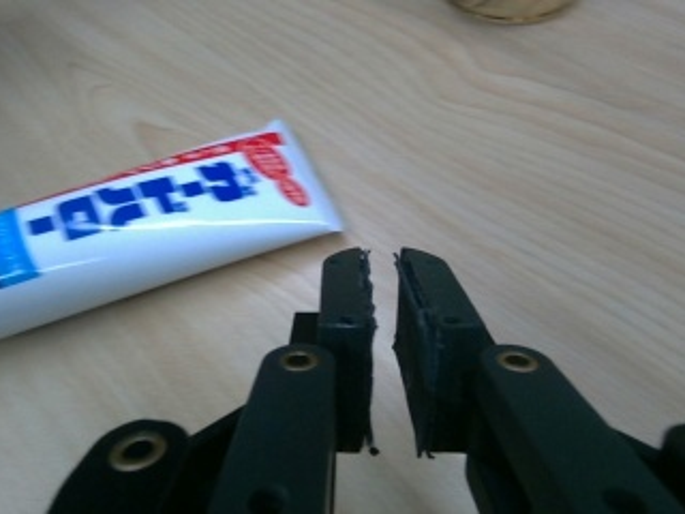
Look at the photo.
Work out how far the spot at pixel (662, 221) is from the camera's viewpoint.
0.157 meters
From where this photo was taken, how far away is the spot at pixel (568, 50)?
0.204 meters
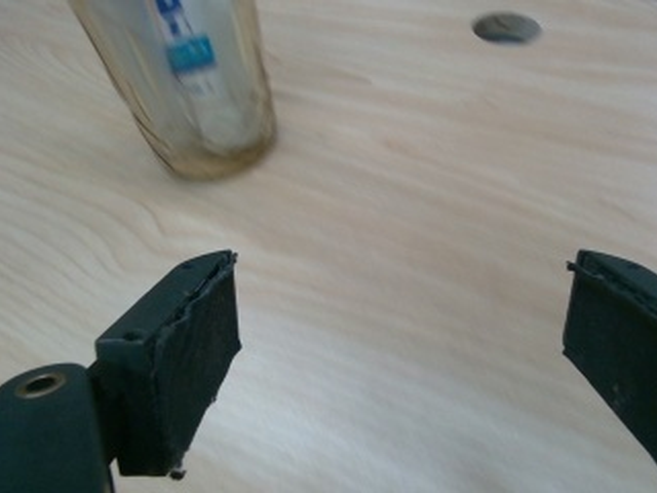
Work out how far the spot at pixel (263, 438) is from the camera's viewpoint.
0.160 meters
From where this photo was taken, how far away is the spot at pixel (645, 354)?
0.071 meters
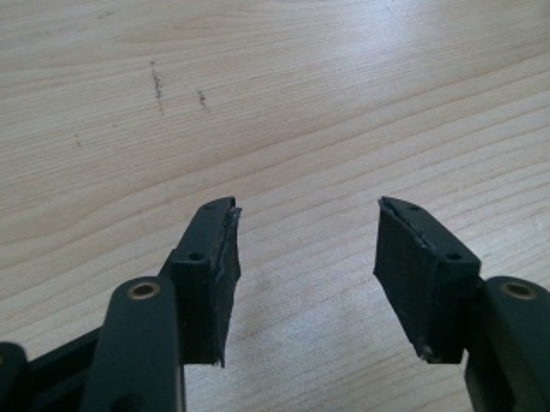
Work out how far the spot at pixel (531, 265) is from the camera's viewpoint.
0.141 meters
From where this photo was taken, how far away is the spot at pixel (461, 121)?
0.176 meters
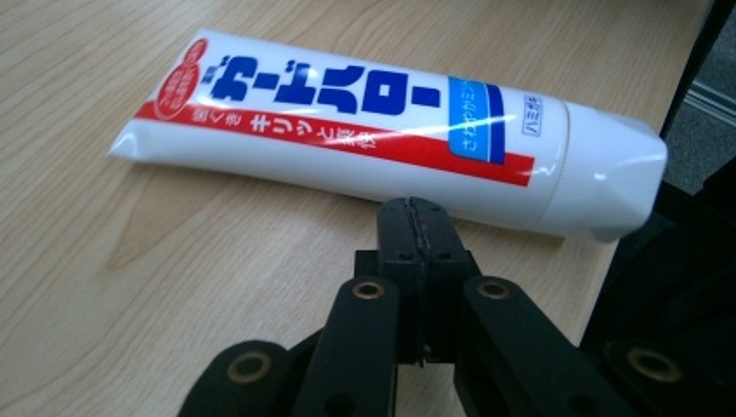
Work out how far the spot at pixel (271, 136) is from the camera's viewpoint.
0.109 meters
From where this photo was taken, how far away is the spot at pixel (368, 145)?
0.109 meters
